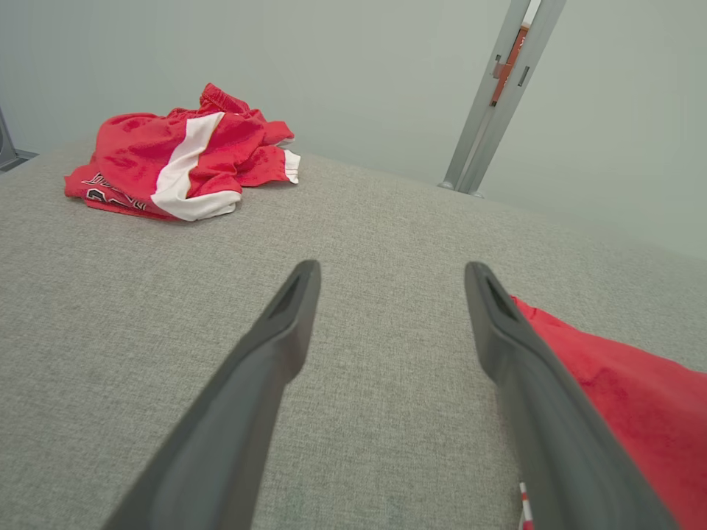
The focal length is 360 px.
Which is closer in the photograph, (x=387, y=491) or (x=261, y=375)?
(x=261, y=375)

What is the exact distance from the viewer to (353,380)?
0.223 meters

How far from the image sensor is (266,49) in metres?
0.646

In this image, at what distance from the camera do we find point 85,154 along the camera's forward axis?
36.9 cm

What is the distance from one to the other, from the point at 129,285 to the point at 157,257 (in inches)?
1.18

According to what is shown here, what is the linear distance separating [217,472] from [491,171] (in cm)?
78.0

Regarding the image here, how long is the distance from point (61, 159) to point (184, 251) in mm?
201

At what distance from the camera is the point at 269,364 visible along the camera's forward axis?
75 mm

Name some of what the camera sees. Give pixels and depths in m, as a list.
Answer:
- garment (662, 419): 0.189 m

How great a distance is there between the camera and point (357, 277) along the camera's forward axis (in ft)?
0.935

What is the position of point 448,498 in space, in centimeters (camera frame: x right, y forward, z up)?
(5.0, 18.6, -12.3)

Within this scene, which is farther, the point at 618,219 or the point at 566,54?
the point at 618,219

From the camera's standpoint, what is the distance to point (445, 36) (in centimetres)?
59.9

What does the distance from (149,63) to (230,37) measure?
0.170 meters

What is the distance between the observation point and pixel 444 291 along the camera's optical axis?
0.958 feet

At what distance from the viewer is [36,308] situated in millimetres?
224

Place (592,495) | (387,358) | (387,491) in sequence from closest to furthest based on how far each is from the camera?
(592,495) → (387,491) → (387,358)

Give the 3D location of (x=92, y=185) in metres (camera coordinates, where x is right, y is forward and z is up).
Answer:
(-0.210, 0.297, 0.065)
